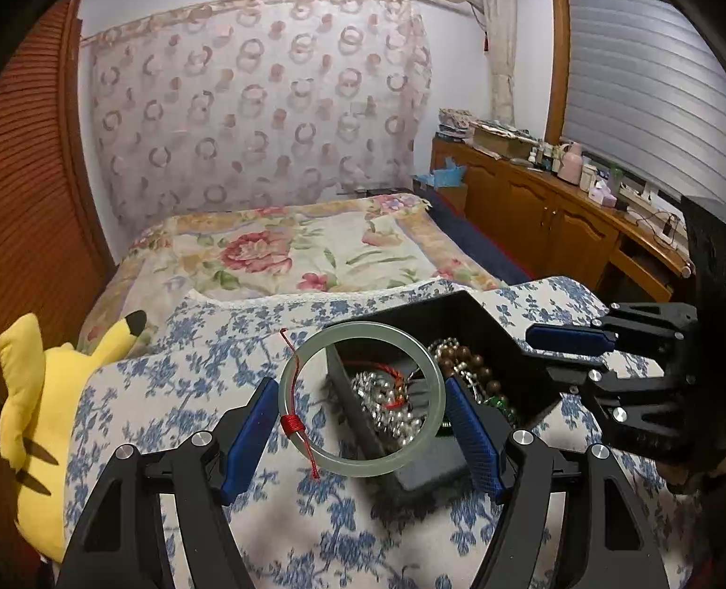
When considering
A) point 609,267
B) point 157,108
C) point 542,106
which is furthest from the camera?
point 542,106

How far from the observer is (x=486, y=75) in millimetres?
1585

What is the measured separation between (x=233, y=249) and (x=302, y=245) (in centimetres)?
25.7

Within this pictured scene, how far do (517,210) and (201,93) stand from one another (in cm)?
198.3

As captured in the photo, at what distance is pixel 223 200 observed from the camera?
1701 millimetres

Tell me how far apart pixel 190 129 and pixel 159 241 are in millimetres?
965

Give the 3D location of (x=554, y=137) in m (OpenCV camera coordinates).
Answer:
(1.237, -1.034, 1.364)

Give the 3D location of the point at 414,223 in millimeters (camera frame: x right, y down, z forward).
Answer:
(208, -290, 1135)

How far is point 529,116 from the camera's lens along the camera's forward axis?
146.5 centimetres

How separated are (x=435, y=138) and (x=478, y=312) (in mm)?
2128

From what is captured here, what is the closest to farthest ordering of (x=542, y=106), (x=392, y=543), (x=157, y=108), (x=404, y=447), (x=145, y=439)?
(x=404, y=447), (x=392, y=543), (x=145, y=439), (x=157, y=108), (x=542, y=106)

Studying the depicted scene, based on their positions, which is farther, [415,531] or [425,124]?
[425,124]

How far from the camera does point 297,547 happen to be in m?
0.124

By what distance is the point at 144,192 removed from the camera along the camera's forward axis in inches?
55.85

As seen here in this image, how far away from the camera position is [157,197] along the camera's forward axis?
4.866ft

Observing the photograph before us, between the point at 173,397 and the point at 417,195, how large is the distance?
142.0 centimetres

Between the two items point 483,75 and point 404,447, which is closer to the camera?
point 404,447

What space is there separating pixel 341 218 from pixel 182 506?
3.820ft

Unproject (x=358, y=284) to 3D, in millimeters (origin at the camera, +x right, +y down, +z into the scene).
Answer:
(-12, -27, 807)

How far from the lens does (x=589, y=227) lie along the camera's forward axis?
997mm

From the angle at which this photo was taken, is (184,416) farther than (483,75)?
No

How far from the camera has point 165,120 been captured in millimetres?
1220

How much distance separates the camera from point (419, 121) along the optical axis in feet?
6.027
